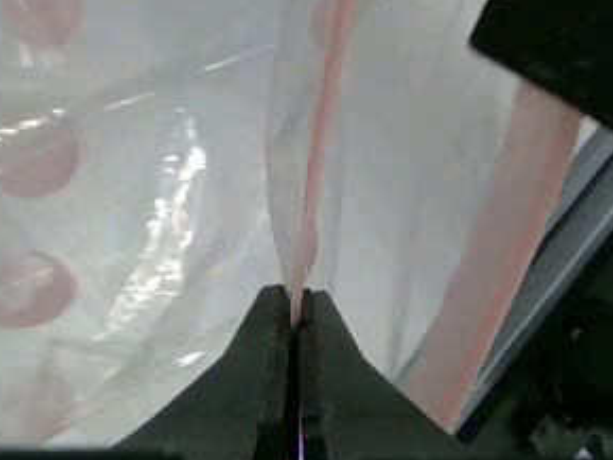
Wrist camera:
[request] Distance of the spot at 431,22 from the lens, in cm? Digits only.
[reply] 36.4
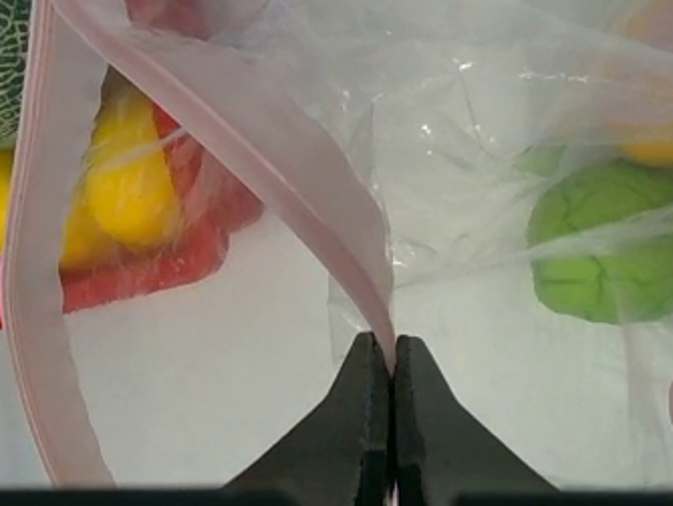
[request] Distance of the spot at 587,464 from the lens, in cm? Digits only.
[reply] 38.5
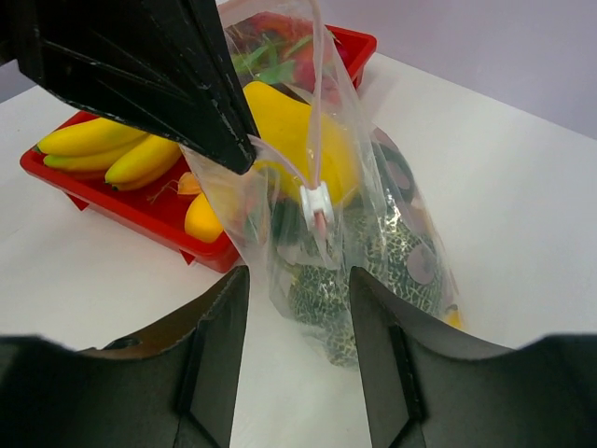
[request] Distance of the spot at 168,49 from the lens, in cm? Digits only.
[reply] 12.0
